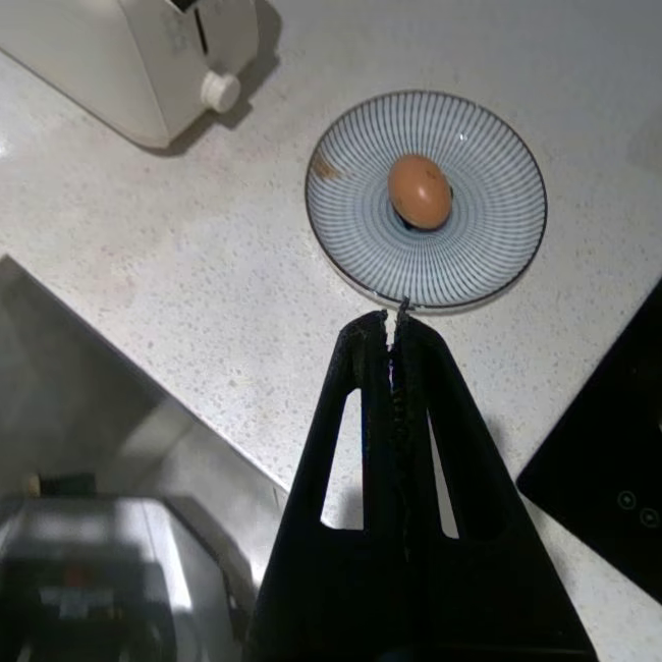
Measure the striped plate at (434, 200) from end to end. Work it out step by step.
Real span ≈ 18.3 cm
Endpoints: (307, 200), (546, 200)
Span in pixels = 546 − 307 = 239 px
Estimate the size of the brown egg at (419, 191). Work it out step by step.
Real span ≈ 5.7 cm
Endpoints: (402, 157), (437, 227)
Span in pixels = √((437 − 402)² + (227 − 157)²) = 78 px
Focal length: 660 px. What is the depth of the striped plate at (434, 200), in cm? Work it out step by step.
Distance from the camera = focal length × real span / span in pixels = 660 × 18.3 / 239 = 50.5 cm
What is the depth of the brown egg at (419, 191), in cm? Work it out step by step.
Distance from the camera = focal length × real span / span in pixels = 660 × 5.7 / 78 = 48.2 cm
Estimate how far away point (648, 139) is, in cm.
55.8
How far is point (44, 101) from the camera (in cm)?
52.8
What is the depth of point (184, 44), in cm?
43.3
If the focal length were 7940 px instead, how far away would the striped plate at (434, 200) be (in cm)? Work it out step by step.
Distance from the camera = focal length × real span / span in pixels = 7940 × 18.3 / 239 = 608.0 cm
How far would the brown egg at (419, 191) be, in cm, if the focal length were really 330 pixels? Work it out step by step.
Distance from the camera = focal length × real span / span in pixels = 330 × 5.7 / 78 = 24.1 cm
